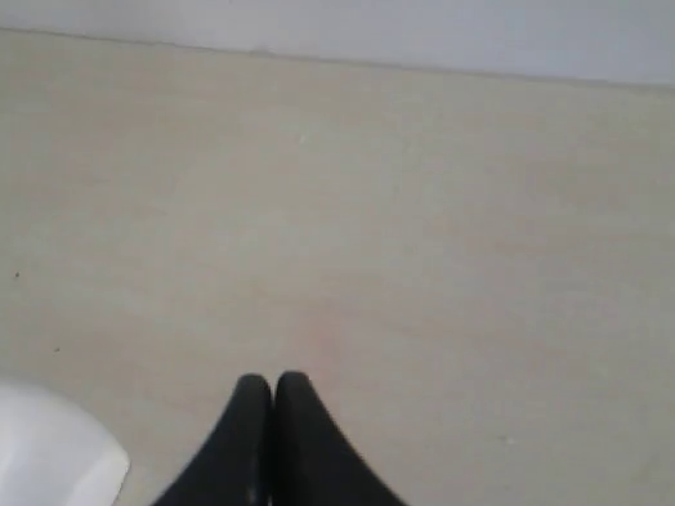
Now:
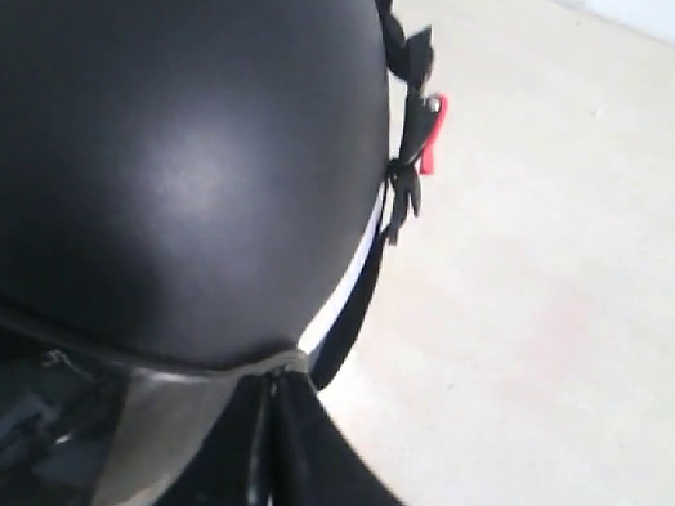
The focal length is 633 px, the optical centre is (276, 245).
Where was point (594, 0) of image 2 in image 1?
[265, 38]
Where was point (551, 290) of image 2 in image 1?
[301, 319]
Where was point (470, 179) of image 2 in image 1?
[207, 235]
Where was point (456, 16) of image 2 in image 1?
[164, 85]
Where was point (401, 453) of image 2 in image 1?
out of view
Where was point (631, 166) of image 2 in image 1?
[344, 178]
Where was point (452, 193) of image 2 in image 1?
[194, 254]
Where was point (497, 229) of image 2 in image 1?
[241, 276]
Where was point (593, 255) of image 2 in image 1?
[329, 272]
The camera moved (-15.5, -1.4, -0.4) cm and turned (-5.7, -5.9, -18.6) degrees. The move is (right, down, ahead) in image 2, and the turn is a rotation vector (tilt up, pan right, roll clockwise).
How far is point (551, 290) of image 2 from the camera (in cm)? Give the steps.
Match in image 1: (301, 319)
Lens distortion: small
With the camera's turn undone = (301, 319) rotated by (5.7, 5.9, 18.6) degrees = (350, 272)
Shift in x = 350 - 551 = -201 px
Pixels from centre = 350 - 276 = 74 px
Depth = (focal length * move right - pixels from centre * move ahead) / shift = (633 * (-15.5) - 74 * (-0.4)) / (-201) = (-9811.5 - (-29.6)) / (-201) = -9781.9 / (-201) = 48.7 cm
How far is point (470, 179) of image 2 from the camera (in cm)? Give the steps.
Match in image 1: (207, 235)
Lens distortion: small
With the camera's turn undone = (207, 235) rotated by (5.7, 5.9, 18.6) degrees = (288, 162)
Shift in x = 288 - 470 = -182 px
Pixels from centre = 288 - 276 = 12 px
Depth = (focal length * move right - pixels from centre * move ahead) / shift = (633 * (-15.5) - 12 * (-0.4)) / (-182) = (-9811.5 - (-4.8)) / (-182) = -9806.7 / (-182) = 53.9 cm
